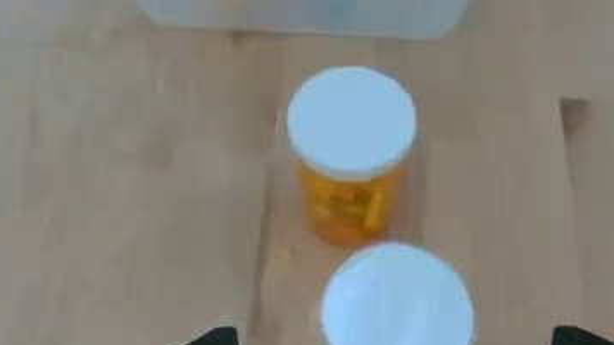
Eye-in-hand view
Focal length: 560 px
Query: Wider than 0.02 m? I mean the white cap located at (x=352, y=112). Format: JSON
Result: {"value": true}
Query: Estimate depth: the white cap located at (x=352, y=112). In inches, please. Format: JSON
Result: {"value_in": 7.6}
